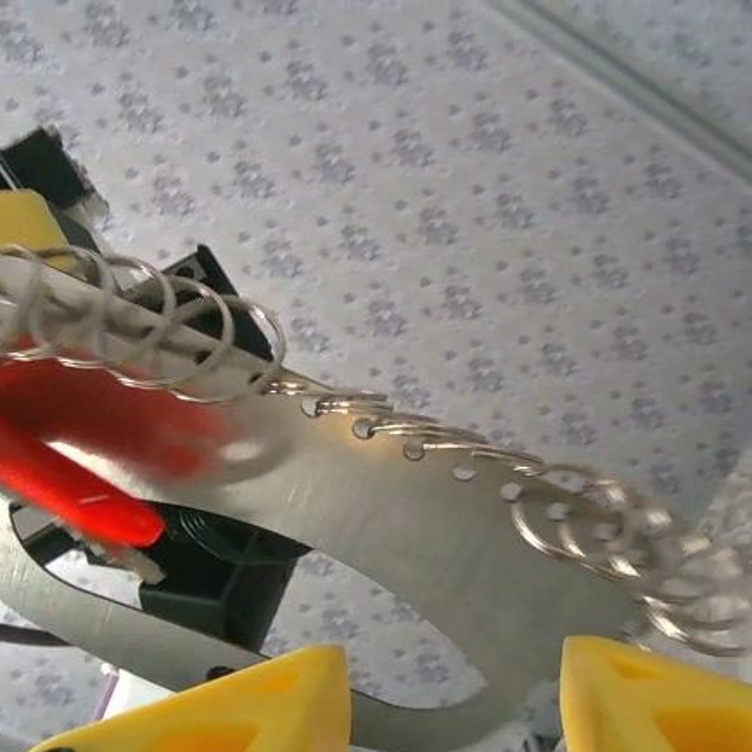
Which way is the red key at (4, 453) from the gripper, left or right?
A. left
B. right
A
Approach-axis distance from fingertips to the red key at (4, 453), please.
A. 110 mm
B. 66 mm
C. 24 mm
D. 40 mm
D
